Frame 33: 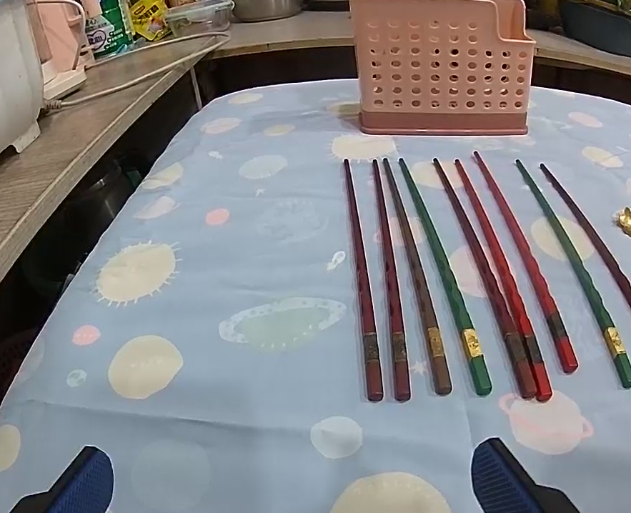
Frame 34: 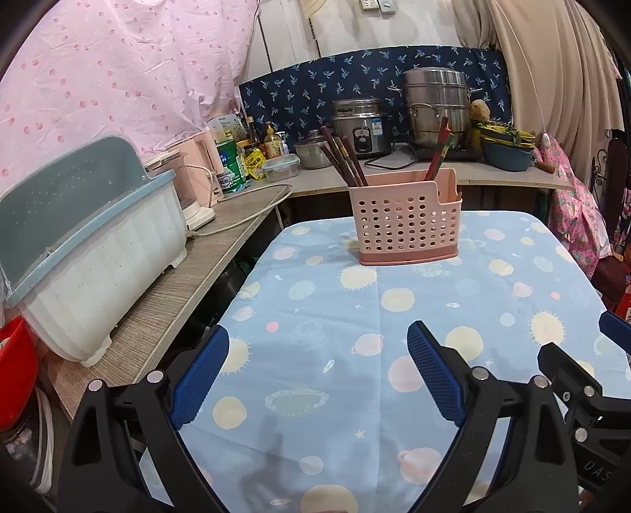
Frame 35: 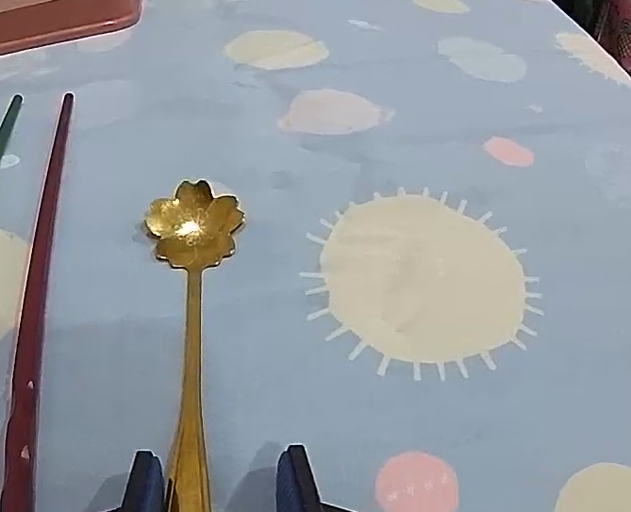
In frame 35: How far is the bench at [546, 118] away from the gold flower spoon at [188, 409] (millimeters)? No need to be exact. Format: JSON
{"value_mm": 197}

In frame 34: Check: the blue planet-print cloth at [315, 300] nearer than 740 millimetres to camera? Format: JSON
{"value": true}

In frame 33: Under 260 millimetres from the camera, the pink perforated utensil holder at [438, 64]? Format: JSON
{"value": false}

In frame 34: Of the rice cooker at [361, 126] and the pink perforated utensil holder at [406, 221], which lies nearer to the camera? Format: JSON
{"value": "pink perforated utensil holder"}

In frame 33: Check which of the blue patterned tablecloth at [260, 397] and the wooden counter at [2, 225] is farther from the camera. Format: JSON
{"value": "wooden counter"}

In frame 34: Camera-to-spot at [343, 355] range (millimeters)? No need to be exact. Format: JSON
{"value_mm": 284}

